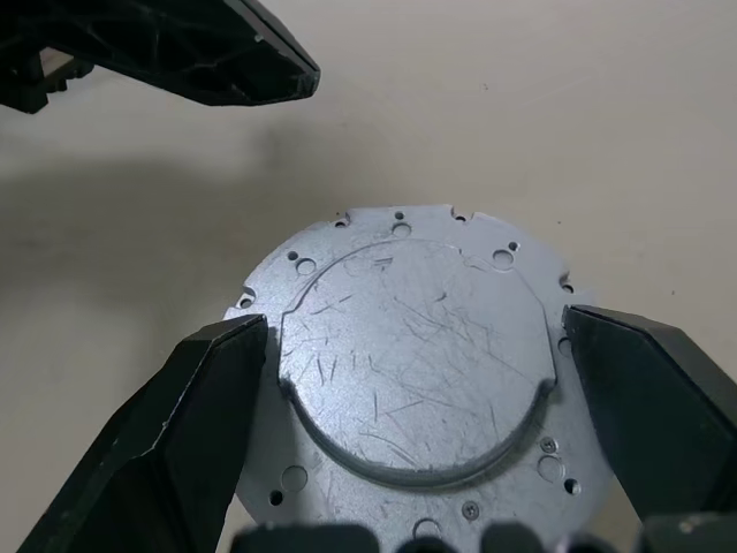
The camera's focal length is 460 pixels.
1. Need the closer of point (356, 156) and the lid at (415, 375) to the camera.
the lid at (415, 375)
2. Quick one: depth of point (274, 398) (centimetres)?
about 9.2 cm
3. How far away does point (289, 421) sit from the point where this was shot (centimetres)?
about 9.0 cm
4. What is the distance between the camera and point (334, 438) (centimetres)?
about 8.4 cm
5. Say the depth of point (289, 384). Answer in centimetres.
about 9.1 cm
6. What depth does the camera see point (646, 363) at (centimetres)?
about 7.2 cm
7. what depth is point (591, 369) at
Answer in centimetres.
about 8.7 cm
